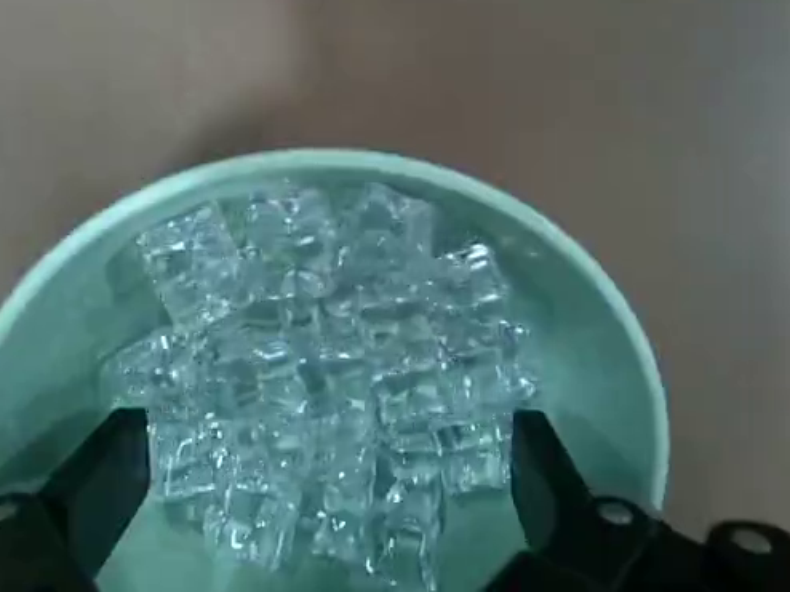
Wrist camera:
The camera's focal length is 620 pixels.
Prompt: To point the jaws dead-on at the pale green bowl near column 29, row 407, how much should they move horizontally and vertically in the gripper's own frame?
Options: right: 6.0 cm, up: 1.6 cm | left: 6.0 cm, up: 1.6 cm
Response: left: 6.0 cm, up: 1.6 cm

